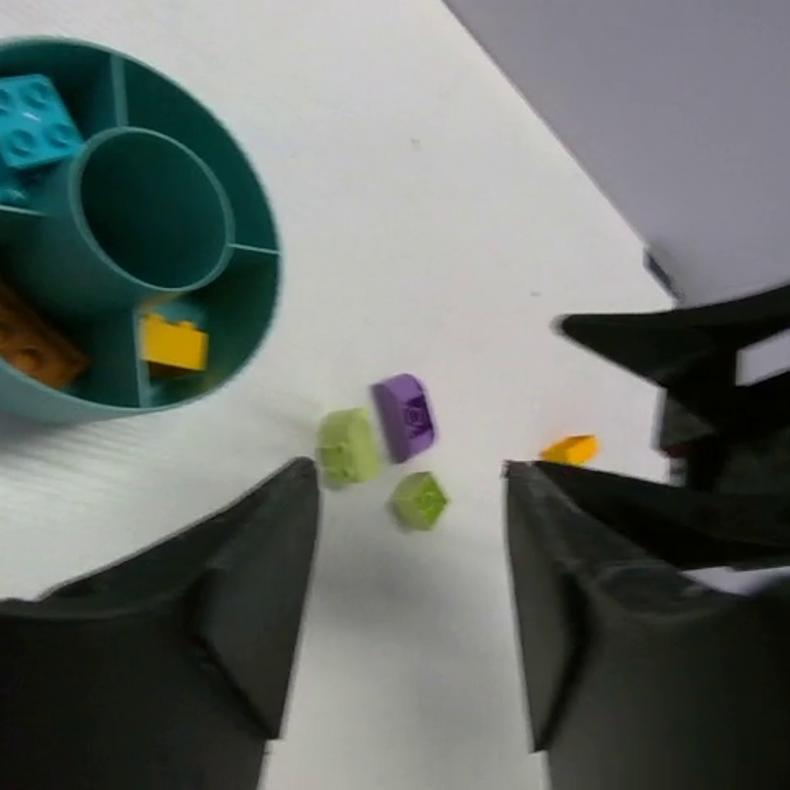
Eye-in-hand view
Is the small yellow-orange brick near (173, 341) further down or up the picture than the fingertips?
Up.
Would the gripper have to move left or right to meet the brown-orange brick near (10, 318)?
left
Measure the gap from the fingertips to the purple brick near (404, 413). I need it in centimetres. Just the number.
33.2
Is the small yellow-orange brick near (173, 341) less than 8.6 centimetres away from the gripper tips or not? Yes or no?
No.
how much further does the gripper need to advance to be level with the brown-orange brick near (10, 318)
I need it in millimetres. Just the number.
112
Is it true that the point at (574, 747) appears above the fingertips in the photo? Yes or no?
No.
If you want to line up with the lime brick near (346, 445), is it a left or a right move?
left
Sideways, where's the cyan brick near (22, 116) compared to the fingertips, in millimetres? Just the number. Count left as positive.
154
